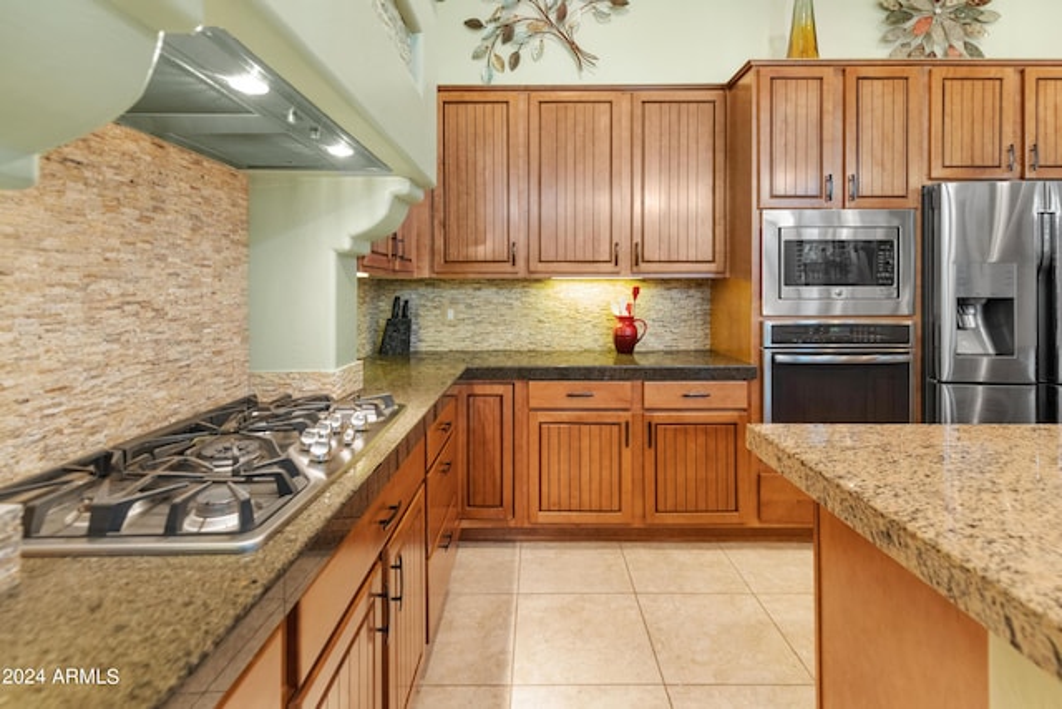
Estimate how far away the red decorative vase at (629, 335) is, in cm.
364.5
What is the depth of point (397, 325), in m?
3.717
